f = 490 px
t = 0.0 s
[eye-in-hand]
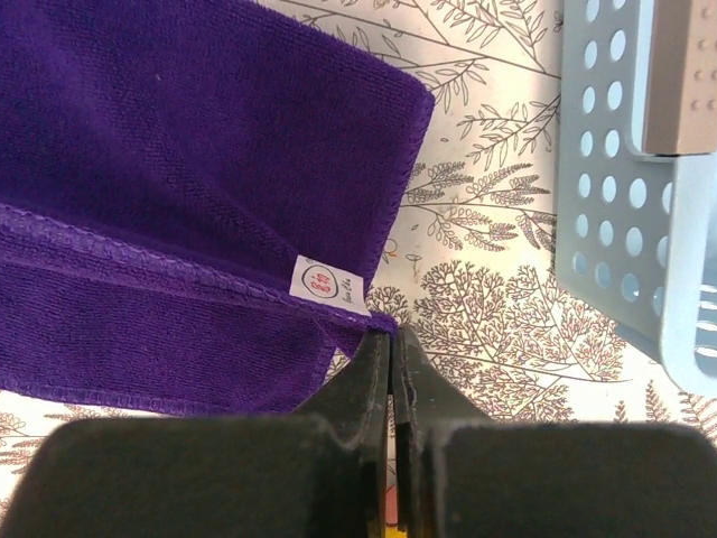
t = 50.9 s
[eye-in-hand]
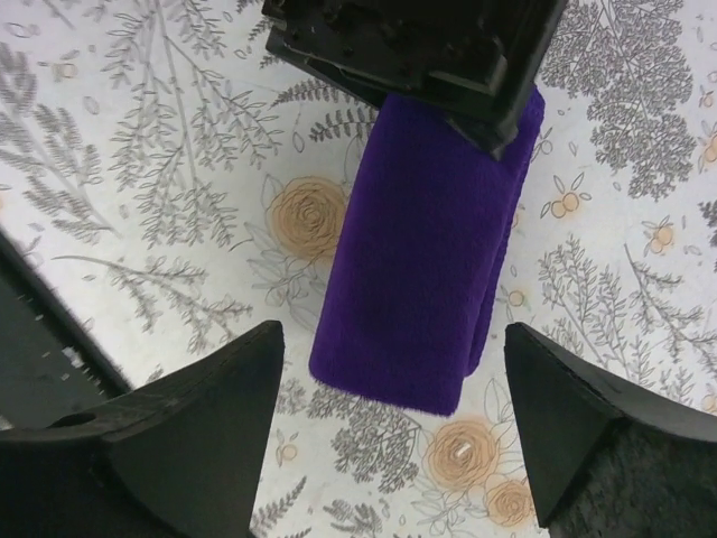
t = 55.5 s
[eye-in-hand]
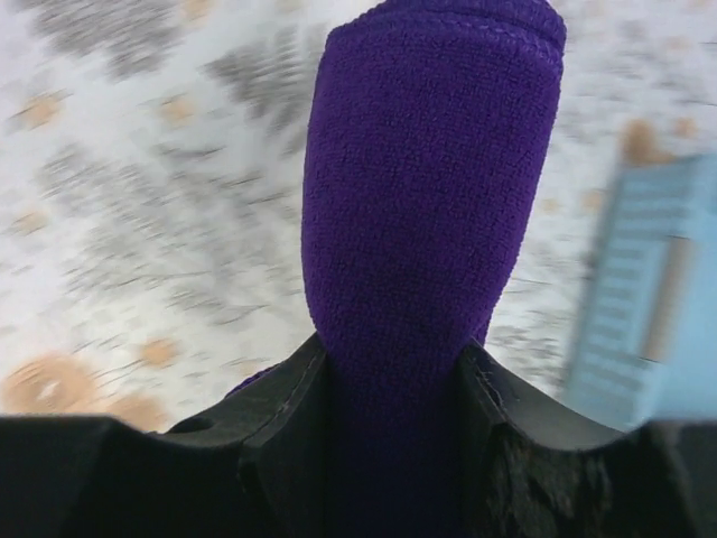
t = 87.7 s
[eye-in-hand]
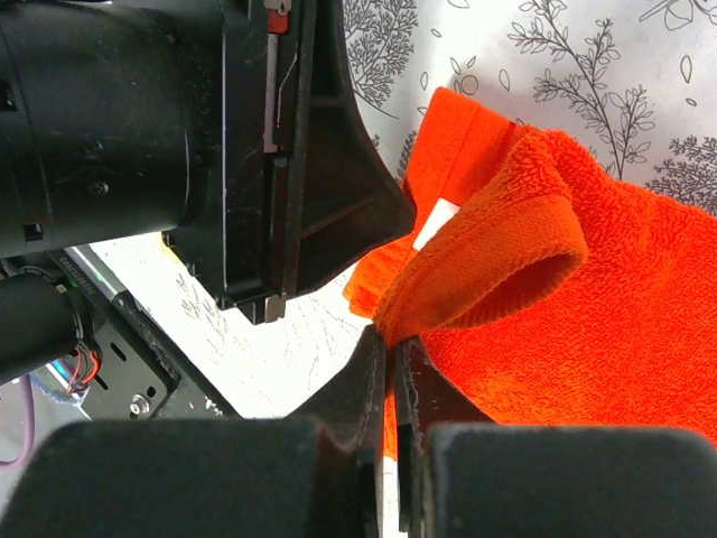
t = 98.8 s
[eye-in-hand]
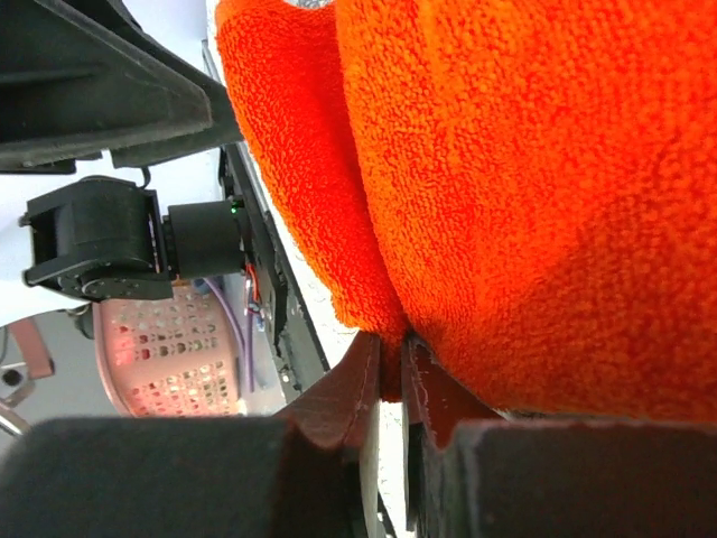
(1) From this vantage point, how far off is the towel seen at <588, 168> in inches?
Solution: 2.9 inches.
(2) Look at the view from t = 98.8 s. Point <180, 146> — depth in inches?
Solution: 9.2 inches.
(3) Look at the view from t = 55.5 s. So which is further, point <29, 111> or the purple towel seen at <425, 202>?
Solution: Point <29, 111>.
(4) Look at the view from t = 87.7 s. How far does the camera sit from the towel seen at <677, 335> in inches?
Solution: 6.6 inches.
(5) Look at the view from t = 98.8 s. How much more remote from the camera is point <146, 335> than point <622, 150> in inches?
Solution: 25.3 inches.
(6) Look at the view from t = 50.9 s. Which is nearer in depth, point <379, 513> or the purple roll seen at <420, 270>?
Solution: The purple roll seen at <420, 270>.
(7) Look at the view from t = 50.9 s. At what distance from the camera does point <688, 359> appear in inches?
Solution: 10.4 inches.
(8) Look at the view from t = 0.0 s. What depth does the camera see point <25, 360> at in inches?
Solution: 7.0 inches.
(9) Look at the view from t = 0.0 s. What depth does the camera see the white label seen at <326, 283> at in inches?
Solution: 6.3 inches.
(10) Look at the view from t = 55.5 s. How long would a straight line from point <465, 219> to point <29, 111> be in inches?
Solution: 9.6 inches.
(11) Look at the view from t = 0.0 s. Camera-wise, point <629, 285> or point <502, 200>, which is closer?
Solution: Point <629, 285>.
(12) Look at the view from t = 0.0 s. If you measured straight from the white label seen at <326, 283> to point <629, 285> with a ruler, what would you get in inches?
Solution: 3.8 inches.
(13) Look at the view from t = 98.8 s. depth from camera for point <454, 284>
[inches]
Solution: 4.3 inches.
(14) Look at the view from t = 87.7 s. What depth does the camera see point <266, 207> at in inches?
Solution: 5.2 inches.
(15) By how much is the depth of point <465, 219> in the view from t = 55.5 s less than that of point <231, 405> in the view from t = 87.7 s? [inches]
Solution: 8.8 inches.
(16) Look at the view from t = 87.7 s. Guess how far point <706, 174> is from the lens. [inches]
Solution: 6.5 inches.
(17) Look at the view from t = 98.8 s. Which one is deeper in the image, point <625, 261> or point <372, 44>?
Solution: Point <372, 44>.
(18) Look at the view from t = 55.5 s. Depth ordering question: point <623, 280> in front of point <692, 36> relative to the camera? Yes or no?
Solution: Yes.
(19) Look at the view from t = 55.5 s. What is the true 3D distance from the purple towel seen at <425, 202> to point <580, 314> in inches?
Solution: 12.5 inches.
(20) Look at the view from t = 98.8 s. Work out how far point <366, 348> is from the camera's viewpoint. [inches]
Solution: 4.6 inches.
